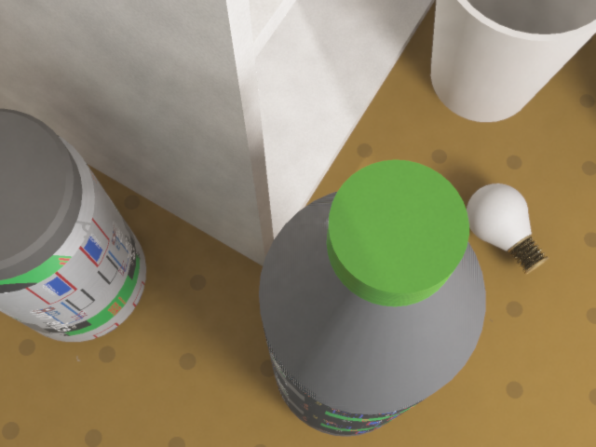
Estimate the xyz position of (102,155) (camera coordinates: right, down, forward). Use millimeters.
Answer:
(-90, -32, 358)

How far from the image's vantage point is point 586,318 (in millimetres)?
369

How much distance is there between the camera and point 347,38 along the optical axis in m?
0.408

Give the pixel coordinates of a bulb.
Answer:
(505,223)

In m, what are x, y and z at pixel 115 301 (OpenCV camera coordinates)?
(-0.079, 0.034, 0.336)

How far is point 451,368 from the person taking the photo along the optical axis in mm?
213

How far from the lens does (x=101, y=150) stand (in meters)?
0.351

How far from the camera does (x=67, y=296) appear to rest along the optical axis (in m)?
0.293

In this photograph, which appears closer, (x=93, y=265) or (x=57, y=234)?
(x=57, y=234)

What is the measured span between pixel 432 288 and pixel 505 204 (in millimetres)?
206

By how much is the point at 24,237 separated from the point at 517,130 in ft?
0.841

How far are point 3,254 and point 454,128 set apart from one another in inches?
9.42

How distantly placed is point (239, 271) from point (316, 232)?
0.591 ft

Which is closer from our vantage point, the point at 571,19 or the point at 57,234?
the point at 57,234

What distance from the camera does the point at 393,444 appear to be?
35.1 cm

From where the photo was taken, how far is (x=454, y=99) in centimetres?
38.8

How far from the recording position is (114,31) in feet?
0.711

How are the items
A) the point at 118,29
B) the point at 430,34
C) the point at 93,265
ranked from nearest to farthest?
the point at 118,29 → the point at 93,265 → the point at 430,34
